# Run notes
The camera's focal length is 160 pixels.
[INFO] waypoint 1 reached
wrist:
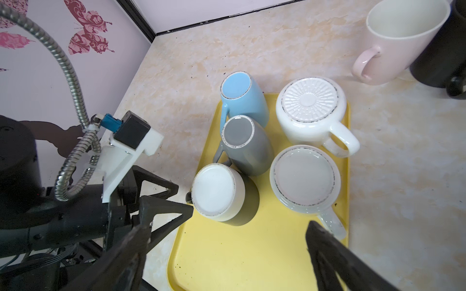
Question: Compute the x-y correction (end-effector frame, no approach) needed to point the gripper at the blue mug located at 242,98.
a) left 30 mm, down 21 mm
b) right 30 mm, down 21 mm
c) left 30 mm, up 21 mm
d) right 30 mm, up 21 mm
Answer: d

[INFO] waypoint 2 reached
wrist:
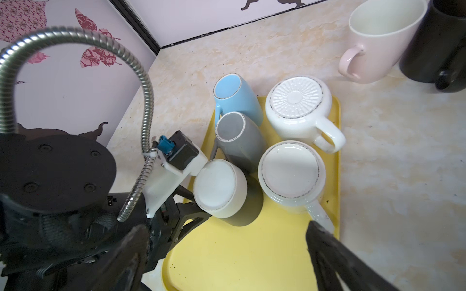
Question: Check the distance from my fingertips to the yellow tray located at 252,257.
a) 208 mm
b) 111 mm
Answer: a

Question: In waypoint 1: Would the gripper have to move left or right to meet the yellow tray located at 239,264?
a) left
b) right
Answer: b

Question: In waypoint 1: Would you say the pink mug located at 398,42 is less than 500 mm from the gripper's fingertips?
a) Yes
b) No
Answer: a

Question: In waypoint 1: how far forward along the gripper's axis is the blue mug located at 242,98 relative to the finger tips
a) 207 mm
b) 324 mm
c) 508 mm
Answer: a

